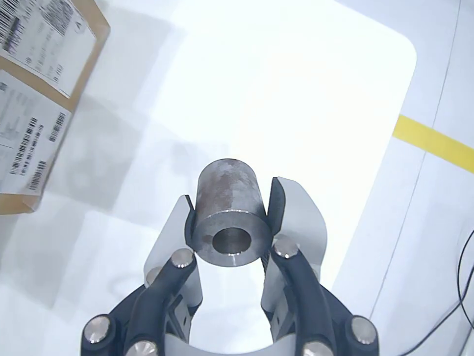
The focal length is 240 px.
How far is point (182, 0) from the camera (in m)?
0.28
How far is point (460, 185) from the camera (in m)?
1.00
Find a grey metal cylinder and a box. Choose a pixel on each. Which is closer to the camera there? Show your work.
Grey metal cylinder: at (230, 217), depth ≈ 10.1 cm
Box: at (8, 74), depth ≈ 17.6 cm
Compare the depths: 10.1 < 17.6
Closer to the camera: grey metal cylinder
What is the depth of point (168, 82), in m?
0.28
